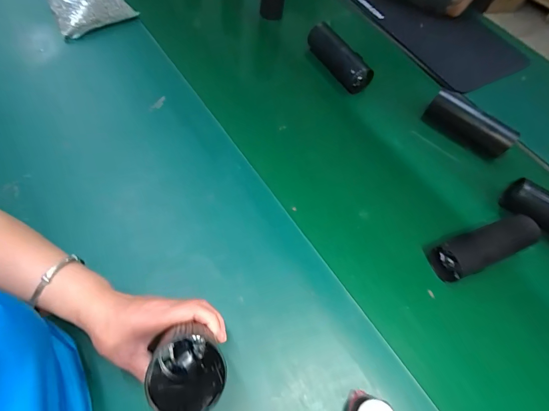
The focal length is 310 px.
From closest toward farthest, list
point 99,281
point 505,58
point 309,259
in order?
1. point 99,281
2. point 309,259
3. point 505,58

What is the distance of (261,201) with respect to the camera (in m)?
0.461

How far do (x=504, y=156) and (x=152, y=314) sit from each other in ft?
2.086

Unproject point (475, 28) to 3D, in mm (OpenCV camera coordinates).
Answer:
(544, -479, 839)

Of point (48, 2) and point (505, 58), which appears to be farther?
point (505, 58)

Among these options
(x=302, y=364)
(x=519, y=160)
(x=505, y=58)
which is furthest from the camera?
(x=505, y=58)

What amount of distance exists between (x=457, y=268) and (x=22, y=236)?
53.4cm

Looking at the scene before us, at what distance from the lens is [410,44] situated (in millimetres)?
903

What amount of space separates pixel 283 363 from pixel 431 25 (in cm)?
95.2

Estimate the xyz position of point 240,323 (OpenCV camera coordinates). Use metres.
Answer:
(-0.042, 0.148, 0.388)

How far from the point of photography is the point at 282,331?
39.0cm

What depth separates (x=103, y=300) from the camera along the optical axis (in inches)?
11.86

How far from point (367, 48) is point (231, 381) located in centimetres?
113.1

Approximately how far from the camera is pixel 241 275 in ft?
1.349

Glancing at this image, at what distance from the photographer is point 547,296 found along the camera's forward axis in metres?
0.558

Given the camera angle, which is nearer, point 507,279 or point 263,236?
point 263,236

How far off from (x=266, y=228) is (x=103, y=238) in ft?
0.756

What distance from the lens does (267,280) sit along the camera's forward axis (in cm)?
41.4

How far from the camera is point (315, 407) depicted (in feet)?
1.174

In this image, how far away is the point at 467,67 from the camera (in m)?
0.878

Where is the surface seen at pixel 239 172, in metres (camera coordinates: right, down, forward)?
(-0.055, -0.053, 0.490)

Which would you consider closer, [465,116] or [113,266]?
[113,266]

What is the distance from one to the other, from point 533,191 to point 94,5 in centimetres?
85.4
